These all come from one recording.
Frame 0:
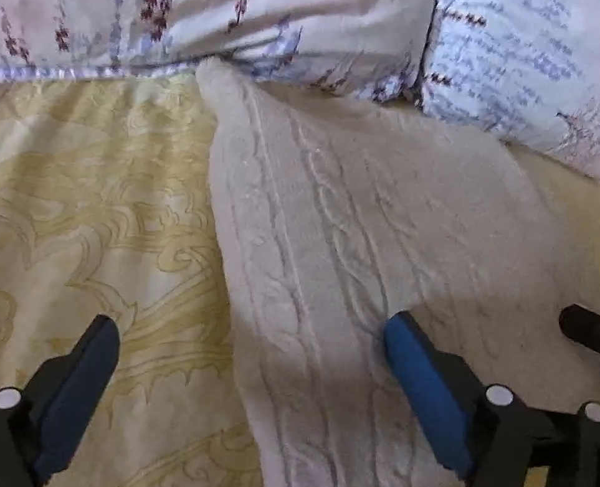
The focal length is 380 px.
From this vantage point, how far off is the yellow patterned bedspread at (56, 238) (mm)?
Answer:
around 158 mm
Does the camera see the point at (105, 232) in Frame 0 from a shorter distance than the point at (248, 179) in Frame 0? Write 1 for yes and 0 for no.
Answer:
0
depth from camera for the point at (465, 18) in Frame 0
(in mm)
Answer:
around 285 mm
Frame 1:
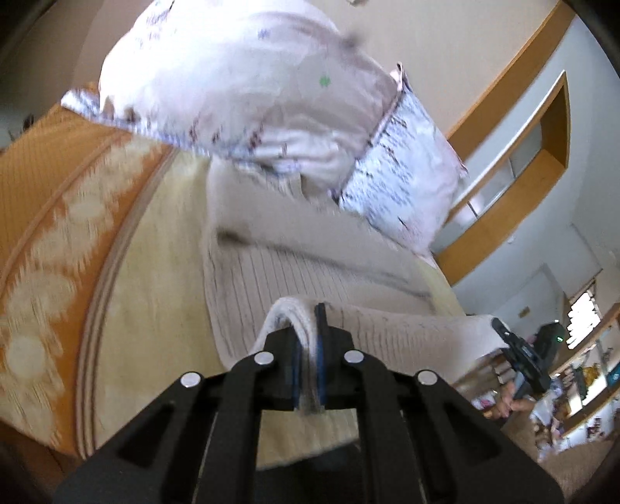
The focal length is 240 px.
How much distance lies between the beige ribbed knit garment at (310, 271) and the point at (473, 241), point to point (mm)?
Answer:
around 1930 mm
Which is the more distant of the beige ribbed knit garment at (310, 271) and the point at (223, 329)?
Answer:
the beige ribbed knit garment at (310, 271)
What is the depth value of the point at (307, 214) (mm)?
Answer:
around 414 mm
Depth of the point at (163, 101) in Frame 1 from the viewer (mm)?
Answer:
around 254 mm
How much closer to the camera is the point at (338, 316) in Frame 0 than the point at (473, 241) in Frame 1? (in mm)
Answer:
1531 mm
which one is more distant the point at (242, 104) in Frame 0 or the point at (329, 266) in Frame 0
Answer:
the point at (242, 104) in Frame 0
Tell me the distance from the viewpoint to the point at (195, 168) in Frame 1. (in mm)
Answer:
around 314 mm
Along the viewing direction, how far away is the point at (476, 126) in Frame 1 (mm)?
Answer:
around 614 mm
